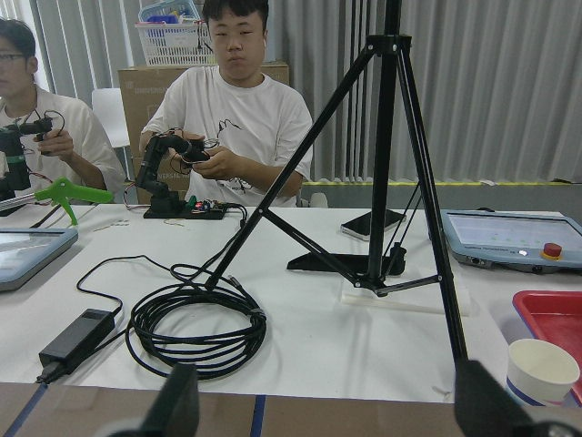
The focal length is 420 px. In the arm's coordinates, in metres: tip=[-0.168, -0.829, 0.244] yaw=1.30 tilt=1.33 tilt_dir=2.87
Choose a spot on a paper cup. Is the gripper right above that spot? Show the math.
Paper cup: pixel (541, 369)
Spot straight below the gripper: below the picture
Error right in the picture ~ 0.260 m
Error up in the picture ~ 0.246 m
Picture right, in the arm's axes = (cos(yaw), sin(yaw)) = (cos(1.30), sin(1.30)) = (0.267, 0.964)
Picture up, in the arm's axes = (-sin(yaw), cos(yaw)) = (-0.964, 0.267)
Move = error right * picture right + error up * picture up = 0.260 * (0.267, 0.964) + 0.246 * (-0.964, 0.267) = (-0.168, 0.316) m
Goal = tip + move = (-0.168, -0.829) + (-0.168, 0.316) = (-0.336, -0.513) m
Distance to move = sqrt((-0.168)**2 + 0.316**2) = 0.358 m
Lined up (within 0.02 m)? 0.358 >= 0.02, so no
